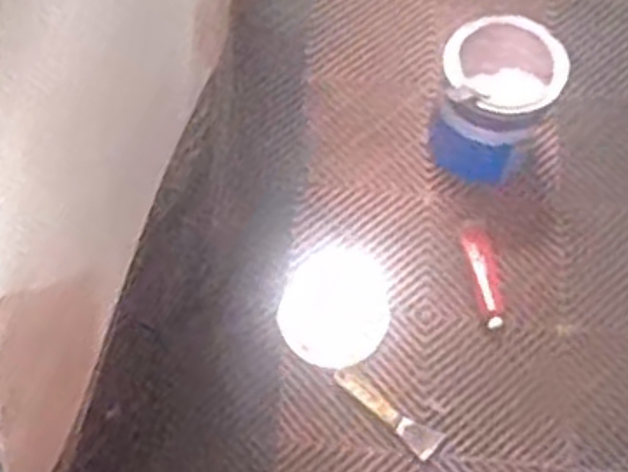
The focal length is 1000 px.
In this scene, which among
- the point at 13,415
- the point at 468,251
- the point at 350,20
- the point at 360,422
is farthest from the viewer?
the point at 350,20

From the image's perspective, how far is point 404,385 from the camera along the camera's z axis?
1.433 m

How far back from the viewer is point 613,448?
4.664 ft

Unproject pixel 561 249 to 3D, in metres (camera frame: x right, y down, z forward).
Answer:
(0.373, 0.021, 1.550)

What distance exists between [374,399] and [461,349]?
157 mm

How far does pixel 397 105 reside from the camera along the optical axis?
1621mm

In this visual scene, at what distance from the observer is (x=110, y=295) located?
749 millimetres

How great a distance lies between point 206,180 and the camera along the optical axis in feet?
4.867

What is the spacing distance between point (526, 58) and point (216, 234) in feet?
1.709

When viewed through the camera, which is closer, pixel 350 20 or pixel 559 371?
pixel 559 371

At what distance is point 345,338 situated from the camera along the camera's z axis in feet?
4.848

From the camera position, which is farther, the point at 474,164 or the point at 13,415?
the point at 474,164

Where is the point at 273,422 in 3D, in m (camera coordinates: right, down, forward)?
(-0.056, 0.258, 1.388)

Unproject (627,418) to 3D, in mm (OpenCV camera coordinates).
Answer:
(438, 257, 1440)

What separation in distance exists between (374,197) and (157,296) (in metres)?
0.383

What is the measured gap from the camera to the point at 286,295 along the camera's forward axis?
148.2cm

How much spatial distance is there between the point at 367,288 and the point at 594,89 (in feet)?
1.704

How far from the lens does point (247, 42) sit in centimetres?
161.6

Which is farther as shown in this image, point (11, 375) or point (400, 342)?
point (400, 342)

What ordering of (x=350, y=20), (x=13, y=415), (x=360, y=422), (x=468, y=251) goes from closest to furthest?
(x=13, y=415) → (x=360, y=422) → (x=468, y=251) → (x=350, y=20)

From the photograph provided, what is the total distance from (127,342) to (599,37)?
0.942 meters

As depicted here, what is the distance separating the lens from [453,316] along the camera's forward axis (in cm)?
148.8

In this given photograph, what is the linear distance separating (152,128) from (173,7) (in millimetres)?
104
